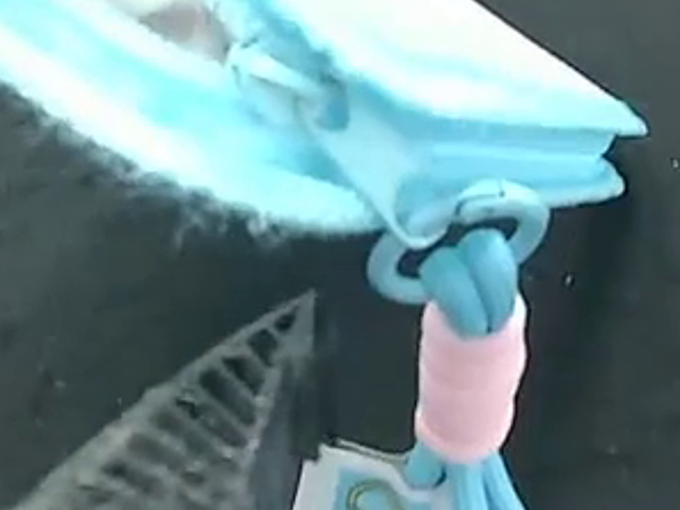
How much distance separates the camera from the spot at (x=269, y=412)?
(1) 0.196 m
(2) 0.034 m
(3) 0.061 m
(4) 0.109 m
4
How much distance separates the camera from the spot at (x=209, y=277)?
(1) 0.067 m
(2) 0.238 m
(3) 0.126 m
2
How much distance separates the camera from the spot at (x=635, y=8)?
(1) 1.561 m
(2) 0.312 m
(3) 0.534 m
(4) 0.913 m
2
How much distance separates the camera from the spot at (x=30, y=280)?
(1) 0.233 m
(2) 0.489 m
1
How much distance separates the camera from the spot at (x=548, y=355)?
(1) 0.120 m
(2) 0.169 m
(3) 0.237 m
3
How much distance separates the camera from the spot at (x=111, y=392)?
(1) 0.347 m
(2) 0.220 m
2
Compute the norm of the vector from the spot at (x=635, y=8) to the spot at (x=111, y=392).
(1) 0.053 m
(2) 0.102 m
(3) 0.196 m
3
